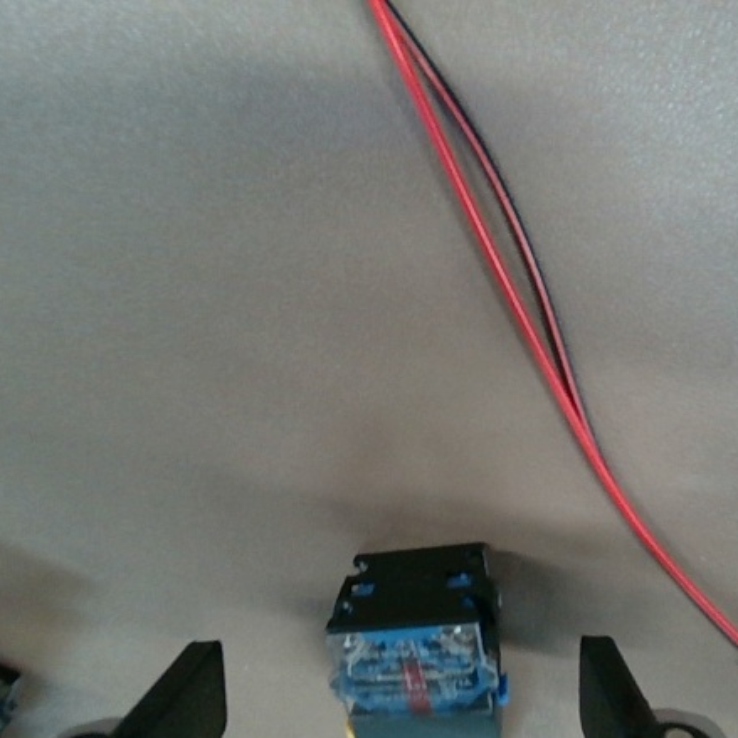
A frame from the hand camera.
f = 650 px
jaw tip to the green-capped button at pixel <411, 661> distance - 2.7 centimetres
